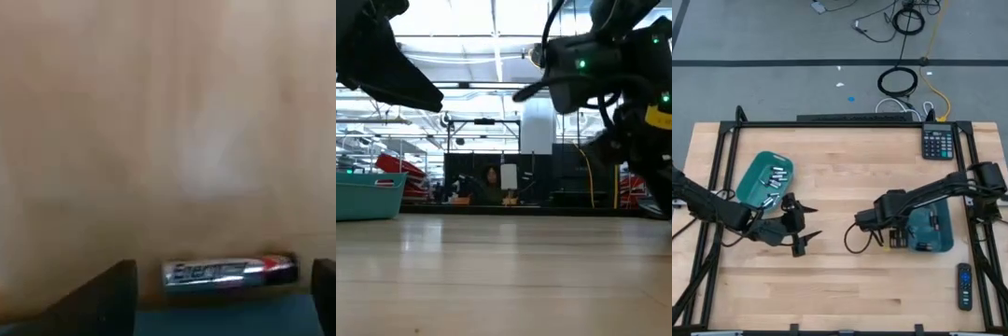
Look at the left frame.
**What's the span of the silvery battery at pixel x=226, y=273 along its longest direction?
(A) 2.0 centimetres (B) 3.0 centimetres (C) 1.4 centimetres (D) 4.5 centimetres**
D

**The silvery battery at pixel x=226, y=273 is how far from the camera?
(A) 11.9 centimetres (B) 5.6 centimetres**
A

